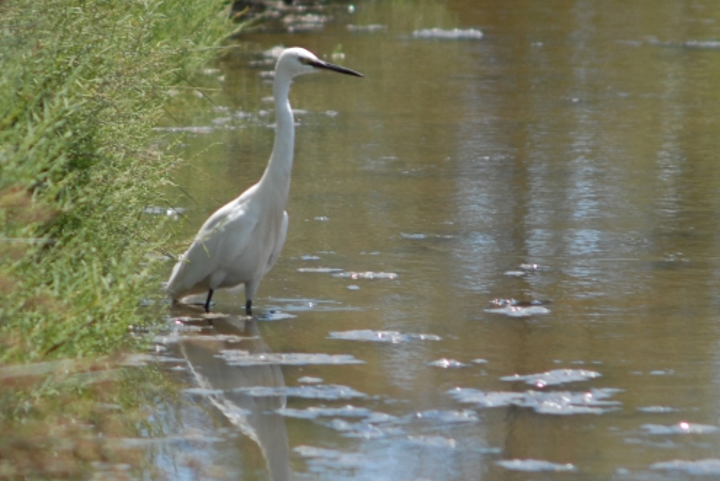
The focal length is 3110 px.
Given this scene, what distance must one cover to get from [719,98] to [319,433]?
998 centimetres

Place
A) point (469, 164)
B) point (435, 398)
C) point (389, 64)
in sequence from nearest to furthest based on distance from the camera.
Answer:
1. point (435, 398)
2. point (469, 164)
3. point (389, 64)

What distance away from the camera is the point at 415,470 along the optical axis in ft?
26.8

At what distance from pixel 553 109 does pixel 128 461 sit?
10.1m

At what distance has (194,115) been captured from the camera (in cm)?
1696

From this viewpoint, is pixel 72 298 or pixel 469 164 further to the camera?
pixel 469 164

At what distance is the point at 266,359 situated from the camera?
32.4 feet

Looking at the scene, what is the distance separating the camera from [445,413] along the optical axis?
886 cm

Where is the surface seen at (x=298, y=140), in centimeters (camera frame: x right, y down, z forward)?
(-32, -53, 1632)

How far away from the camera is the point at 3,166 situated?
27.4 ft

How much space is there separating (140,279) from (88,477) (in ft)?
5.86

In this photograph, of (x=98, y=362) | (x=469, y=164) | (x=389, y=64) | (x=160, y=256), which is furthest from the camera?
(x=389, y=64)

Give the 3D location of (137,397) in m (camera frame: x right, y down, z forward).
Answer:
(-0.65, 0.46, 9.10)

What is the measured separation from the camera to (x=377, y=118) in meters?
17.3

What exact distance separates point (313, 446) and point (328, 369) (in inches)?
47.1

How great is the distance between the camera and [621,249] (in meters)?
12.3

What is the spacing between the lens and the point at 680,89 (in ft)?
61.6

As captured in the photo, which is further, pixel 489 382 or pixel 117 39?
pixel 117 39

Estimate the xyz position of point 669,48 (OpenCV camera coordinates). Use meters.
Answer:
(2.13, -1.32, 21.39)

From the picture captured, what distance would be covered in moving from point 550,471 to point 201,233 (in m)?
3.09

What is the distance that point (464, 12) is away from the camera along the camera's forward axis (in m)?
24.7

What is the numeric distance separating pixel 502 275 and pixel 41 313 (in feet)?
12.2

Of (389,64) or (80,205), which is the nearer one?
(80,205)
